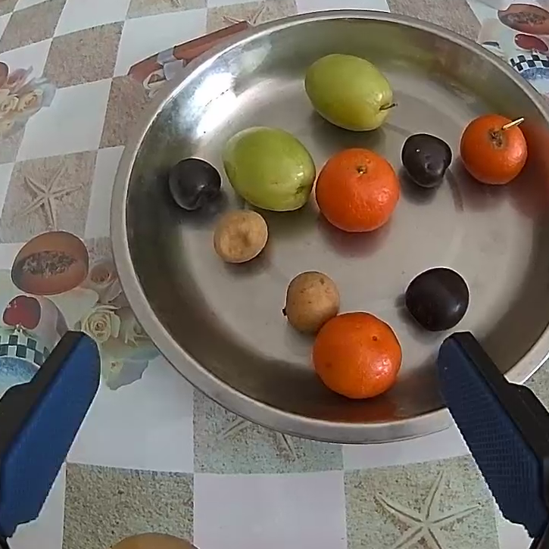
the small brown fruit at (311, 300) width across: 23 mm.
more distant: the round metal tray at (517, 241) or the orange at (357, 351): The round metal tray.
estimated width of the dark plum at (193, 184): 27 mm.
